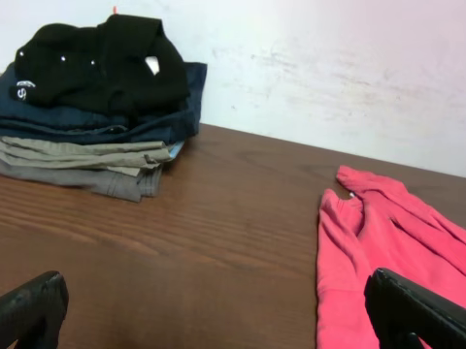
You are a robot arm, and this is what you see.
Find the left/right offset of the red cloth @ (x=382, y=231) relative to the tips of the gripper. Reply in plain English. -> The sideways correction needed to align the end effector with the red cloth is 214 millimetres to the right.
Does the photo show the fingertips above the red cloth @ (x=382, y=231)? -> No.
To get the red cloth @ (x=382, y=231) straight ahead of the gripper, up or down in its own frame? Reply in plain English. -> For pointing at the red cloth @ (x=382, y=231), the required vertical shift in gripper coordinates is down.
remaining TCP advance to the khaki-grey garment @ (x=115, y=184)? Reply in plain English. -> The approach depth from the fingertips to the khaki-grey garment @ (x=115, y=184) is about 253 millimetres.
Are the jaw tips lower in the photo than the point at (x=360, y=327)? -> No.
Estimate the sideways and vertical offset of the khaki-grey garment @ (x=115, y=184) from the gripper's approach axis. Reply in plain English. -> To line the gripper up with the khaki-grey garment @ (x=115, y=184) in its own frame, it should move 120 millimetres to the left and 99 millimetres down.
